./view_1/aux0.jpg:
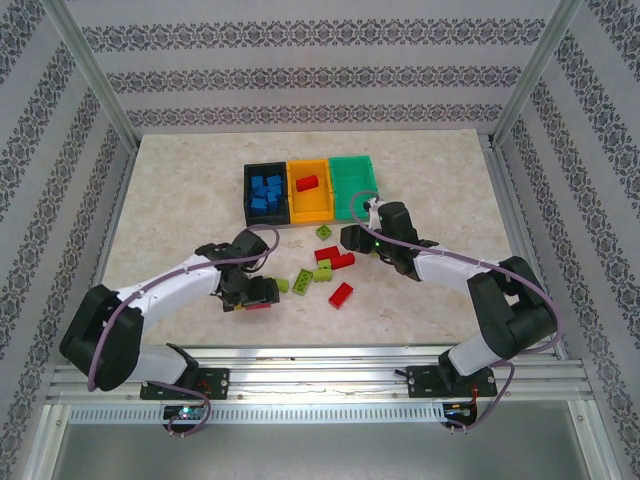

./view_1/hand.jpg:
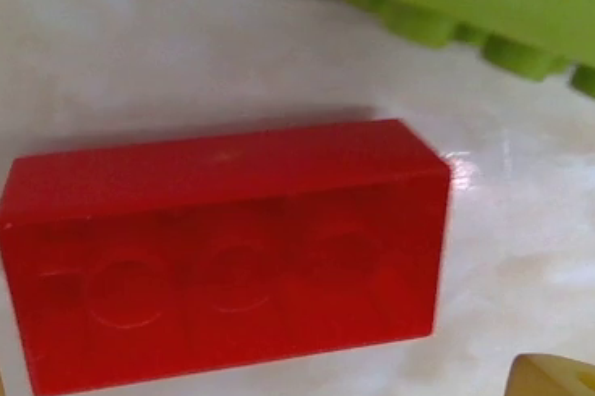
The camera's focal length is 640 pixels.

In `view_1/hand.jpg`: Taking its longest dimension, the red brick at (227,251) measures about 64 millimeters.
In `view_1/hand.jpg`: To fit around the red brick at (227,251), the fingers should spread 36 millimeters.
